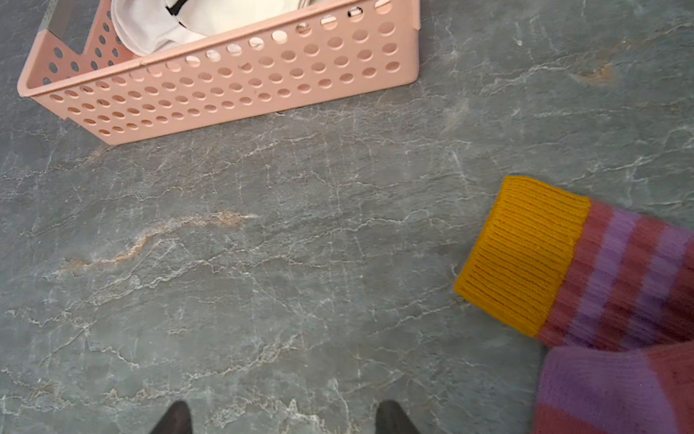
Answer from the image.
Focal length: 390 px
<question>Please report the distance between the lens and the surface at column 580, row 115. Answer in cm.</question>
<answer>25</answer>
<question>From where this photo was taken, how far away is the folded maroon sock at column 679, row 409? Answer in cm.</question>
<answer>17</answer>
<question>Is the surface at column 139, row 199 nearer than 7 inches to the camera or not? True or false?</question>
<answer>false</answer>
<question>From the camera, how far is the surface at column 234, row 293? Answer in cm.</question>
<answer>24</answer>
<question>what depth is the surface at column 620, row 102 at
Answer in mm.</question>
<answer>243</answer>
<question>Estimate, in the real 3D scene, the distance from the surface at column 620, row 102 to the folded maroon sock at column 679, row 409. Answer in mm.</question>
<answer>148</answer>
